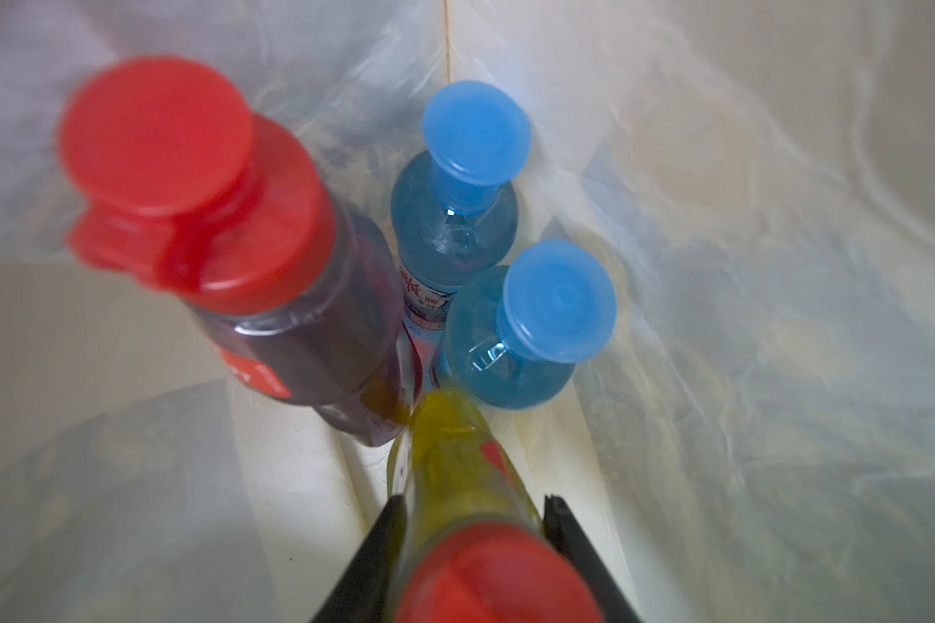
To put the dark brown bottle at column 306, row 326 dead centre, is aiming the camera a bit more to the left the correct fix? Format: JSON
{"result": "yes"}
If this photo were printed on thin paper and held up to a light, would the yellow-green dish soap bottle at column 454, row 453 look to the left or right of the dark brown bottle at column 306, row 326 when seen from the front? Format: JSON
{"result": "right"}
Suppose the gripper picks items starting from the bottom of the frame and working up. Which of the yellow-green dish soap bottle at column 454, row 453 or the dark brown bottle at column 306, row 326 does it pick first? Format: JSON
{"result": "the yellow-green dish soap bottle"}
